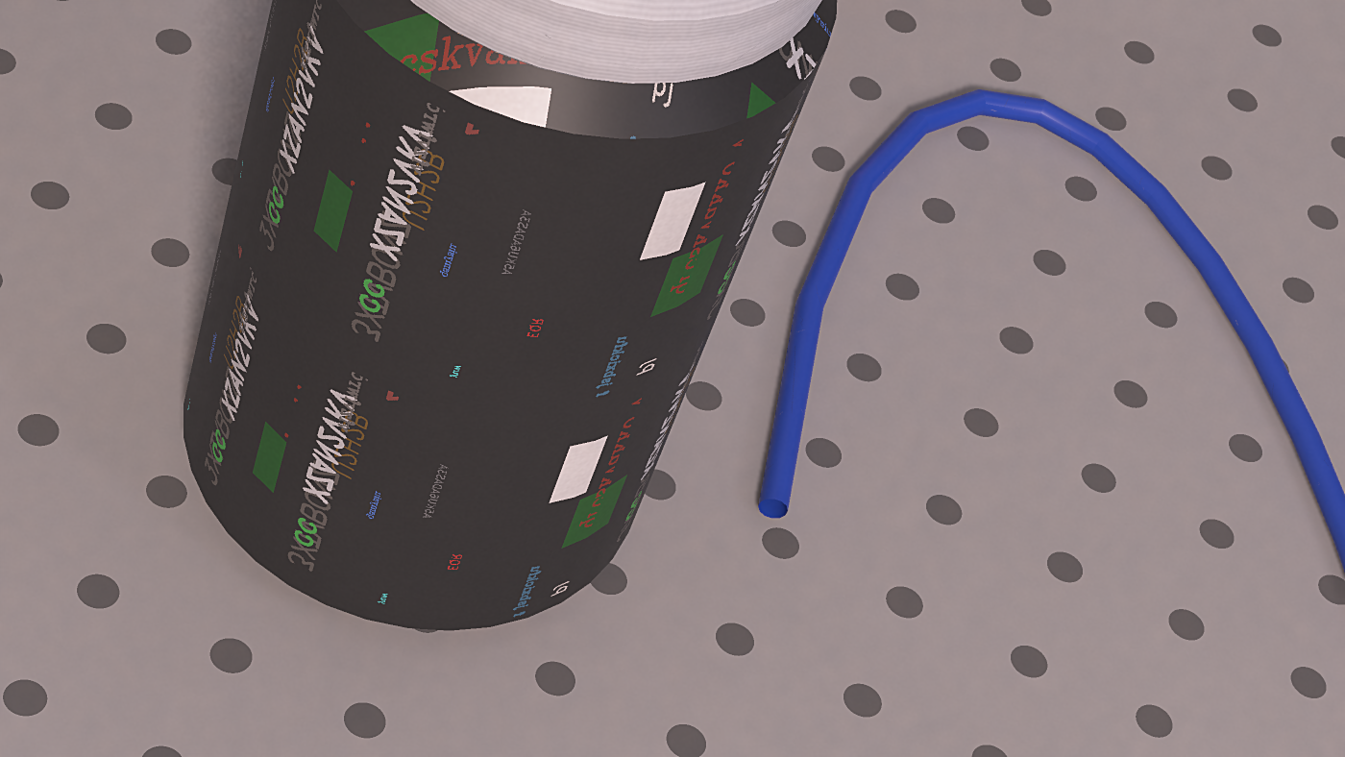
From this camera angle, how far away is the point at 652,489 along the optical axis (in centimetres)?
50.5

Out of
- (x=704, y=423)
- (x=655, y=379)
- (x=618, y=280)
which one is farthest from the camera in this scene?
(x=704, y=423)

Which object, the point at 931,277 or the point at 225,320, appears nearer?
the point at 225,320

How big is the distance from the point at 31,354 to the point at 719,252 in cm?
12.8

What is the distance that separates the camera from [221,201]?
1.712 ft

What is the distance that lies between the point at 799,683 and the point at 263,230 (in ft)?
0.391

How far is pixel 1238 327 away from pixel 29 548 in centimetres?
22.6

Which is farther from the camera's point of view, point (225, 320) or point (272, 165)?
point (225, 320)

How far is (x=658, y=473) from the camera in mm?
508

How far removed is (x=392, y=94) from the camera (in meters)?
0.392

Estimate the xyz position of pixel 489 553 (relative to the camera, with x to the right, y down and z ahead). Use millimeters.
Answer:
(-27, 26, 455)

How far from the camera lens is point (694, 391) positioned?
52.2 centimetres

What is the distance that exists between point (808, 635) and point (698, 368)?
5.6 centimetres

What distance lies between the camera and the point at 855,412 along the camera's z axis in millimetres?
528

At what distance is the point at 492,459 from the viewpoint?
437 mm

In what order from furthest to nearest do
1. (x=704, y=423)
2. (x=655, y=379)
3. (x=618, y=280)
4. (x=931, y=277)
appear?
(x=931, y=277) > (x=704, y=423) > (x=655, y=379) > (x=618, y=280)

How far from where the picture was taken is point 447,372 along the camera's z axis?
0.423 metres

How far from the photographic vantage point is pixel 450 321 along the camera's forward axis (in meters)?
0.415

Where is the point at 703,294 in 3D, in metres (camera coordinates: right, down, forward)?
(0.004, -0.012, 0.430)

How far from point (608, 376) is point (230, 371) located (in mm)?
60

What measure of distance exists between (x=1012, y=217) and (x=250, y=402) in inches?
6.97

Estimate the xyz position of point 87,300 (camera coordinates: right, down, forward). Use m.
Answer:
(-0.095, -0.013, 0.500)
